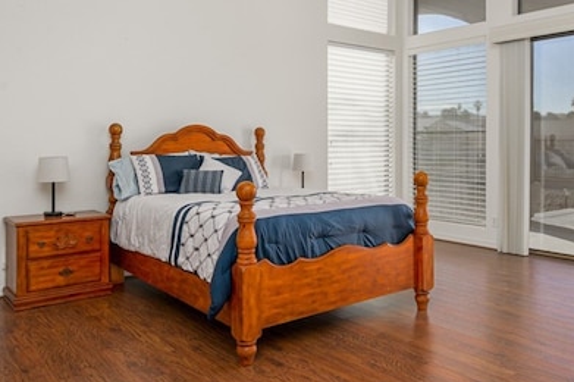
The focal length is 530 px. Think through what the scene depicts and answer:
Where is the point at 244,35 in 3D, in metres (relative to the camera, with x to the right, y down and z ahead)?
(-0.42, -1.56, 5.20)

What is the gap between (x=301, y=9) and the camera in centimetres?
558

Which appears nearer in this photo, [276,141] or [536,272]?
[536,272]

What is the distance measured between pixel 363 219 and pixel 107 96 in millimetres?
2489

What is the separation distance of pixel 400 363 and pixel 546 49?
3.86 metres

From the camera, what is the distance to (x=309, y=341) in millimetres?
3086

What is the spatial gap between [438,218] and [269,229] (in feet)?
12.6

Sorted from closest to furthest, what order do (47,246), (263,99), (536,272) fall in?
(47,246) → (536,272) → (263,99)

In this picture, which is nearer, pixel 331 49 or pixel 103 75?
pixel 103 75

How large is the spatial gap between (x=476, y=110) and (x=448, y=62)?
702 mm

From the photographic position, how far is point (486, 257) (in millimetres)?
5203

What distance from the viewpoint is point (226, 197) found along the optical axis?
3886mm

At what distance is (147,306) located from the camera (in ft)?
12.5

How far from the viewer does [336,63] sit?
5.97 meters

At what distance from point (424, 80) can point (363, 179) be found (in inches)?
57.5

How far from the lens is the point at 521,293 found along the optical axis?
3.95 metres

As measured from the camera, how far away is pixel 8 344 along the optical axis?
10.2ft

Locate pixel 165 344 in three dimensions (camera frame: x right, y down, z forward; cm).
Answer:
(-68, 85, 308)

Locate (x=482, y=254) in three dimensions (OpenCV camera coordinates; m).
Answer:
(2.01, 0.65, 5.35)

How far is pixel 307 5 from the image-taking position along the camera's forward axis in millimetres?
5613

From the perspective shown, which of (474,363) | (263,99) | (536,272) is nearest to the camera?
(474,363)

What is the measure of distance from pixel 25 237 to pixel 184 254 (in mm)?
1262
